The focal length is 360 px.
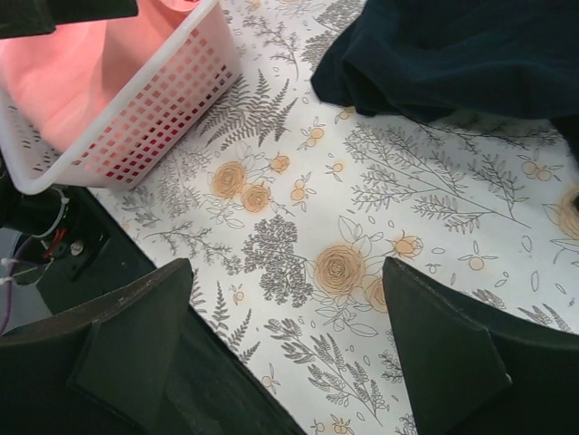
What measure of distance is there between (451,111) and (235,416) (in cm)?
29.5

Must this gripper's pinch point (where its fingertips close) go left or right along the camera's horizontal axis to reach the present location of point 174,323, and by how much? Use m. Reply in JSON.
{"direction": "left", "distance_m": 0.040}

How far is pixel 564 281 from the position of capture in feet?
0.717

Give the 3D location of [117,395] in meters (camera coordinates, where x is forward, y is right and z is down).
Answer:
(0.087, -0.043, 0.043)

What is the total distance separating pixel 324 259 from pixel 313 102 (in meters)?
0.154

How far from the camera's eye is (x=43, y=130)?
36.7 centimetres

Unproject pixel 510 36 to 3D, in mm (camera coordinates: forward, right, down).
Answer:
(224, 141, -118)

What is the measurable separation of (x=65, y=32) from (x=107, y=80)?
0.170m

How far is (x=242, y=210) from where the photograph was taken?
1.105 feet

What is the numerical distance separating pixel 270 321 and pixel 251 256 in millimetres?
59

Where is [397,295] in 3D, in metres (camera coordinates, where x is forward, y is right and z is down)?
(0.131, 0.040, 0.027)

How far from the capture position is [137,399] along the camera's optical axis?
0.321ft

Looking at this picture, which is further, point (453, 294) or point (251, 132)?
point (251, 132)

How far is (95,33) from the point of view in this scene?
40.4 cm

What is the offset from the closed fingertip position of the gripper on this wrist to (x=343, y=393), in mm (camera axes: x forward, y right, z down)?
(103, 40, 104)

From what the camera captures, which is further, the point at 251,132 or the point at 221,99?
the point at 221,99

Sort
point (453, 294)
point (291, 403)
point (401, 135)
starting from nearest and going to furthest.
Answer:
1. point (453, 294)
2. point (291, 403)
3. point (401, 135)

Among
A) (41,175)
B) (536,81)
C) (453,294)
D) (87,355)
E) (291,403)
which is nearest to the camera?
(87,355)

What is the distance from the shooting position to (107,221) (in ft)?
1.370

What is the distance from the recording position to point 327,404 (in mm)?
255

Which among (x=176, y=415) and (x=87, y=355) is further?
(x=176, y=415)

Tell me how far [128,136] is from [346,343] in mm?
271

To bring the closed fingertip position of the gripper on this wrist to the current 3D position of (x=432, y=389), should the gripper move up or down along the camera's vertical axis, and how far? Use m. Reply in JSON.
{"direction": "down", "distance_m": 0.028}

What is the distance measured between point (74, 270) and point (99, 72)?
0.735 feet

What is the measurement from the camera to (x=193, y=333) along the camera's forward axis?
0.322 metres

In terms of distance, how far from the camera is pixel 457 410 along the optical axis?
85 mm

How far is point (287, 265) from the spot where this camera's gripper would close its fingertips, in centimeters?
15.2
